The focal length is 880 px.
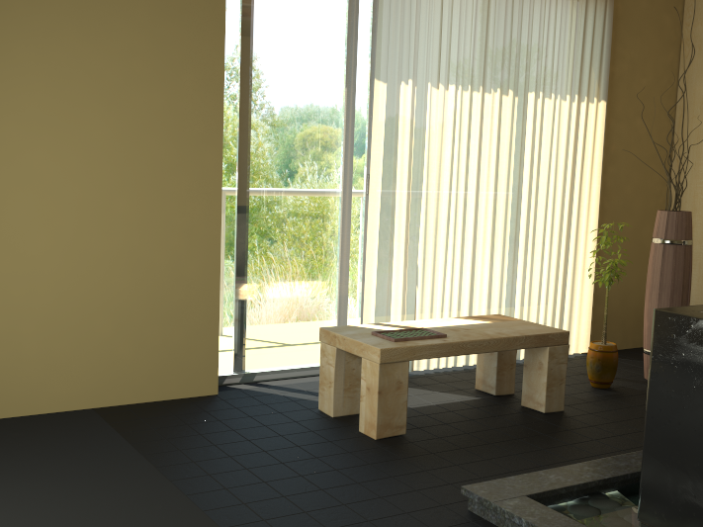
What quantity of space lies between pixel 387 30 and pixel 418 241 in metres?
1.16

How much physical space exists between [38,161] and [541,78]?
297 centimetres

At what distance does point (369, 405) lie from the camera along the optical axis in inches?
150

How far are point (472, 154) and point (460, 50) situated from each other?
1.91 feet

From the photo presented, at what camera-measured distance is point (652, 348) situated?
284 cm

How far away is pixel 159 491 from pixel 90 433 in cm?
75

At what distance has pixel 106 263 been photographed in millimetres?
4015

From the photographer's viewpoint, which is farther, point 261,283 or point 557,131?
point 557,131

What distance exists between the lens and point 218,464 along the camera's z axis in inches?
133

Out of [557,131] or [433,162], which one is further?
[557,131]

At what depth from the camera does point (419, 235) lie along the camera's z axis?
492 cm

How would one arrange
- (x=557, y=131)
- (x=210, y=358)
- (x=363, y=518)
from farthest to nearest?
(x=557, y=131)
(x=210, y=358)
(x=363, y=518)

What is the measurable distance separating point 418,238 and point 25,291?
2.12 metres

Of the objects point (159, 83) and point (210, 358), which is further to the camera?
point (210, 358)

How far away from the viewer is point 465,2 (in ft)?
16.1

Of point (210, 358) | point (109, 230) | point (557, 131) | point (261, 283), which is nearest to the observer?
point (109, 230)

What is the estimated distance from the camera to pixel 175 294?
4213 millimetres

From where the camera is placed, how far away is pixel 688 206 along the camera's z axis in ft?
19.3

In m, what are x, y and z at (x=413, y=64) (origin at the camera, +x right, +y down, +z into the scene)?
(0.34, -1.07, 4.75)

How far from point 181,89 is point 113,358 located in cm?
131

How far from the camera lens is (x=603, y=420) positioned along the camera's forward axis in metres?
4.23

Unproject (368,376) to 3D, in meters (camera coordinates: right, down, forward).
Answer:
(0.07, 0.49, 3.81)

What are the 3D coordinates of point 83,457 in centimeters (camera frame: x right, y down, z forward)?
(-105, 76, 340)
